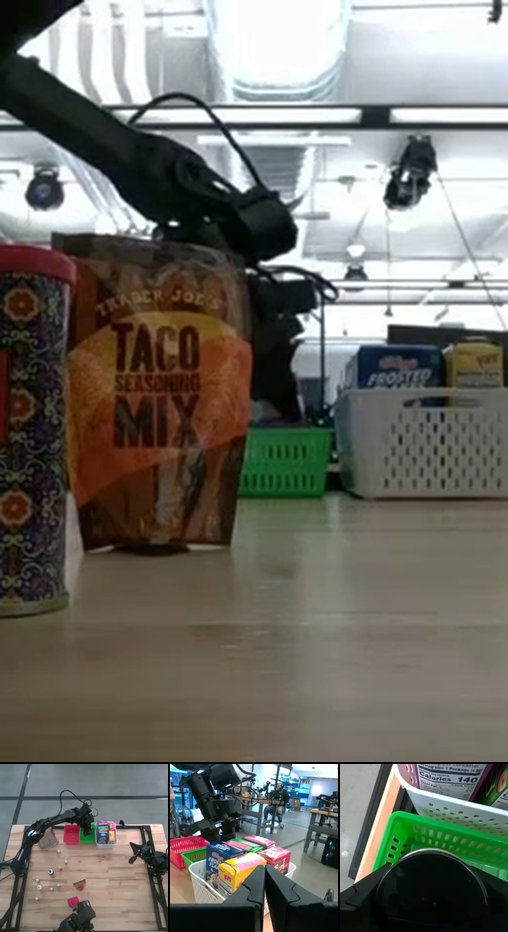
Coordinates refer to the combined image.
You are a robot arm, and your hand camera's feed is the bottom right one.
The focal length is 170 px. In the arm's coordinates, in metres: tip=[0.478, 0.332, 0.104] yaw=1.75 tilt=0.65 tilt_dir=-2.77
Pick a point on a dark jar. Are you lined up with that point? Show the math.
Dark jar: pixel (431, 884)
Spot straight below the gripper: (428, 872)
Error right in the image ~ 0.003 m
Error up in the image ~ -0.010 m
Image right, in the arm's axes = (cos(yaw), sin(yaw)) = (cos(1.75), sin(1.75)) = (-0.178, 0.984)
Image up, in the arm's axes = (-sin(yaw), cos(yaw)) = (-0.984, -0.178)
Move = error right * image right + error up * image up = 0.003 * (-0.178, 0.984) + (-0.010) * (-0.984, -0.178) = (0.009, 0.005) m
Target = tip + move = (0.478, 0.332) + (0.009, 0.005) = (0.487, 0.337) m
Distance to move = sqrt(0.009**2 + 0.005**2) = 0.010 m
Lined up (within 0.02 m)? 0.010 < 0.02, so yes
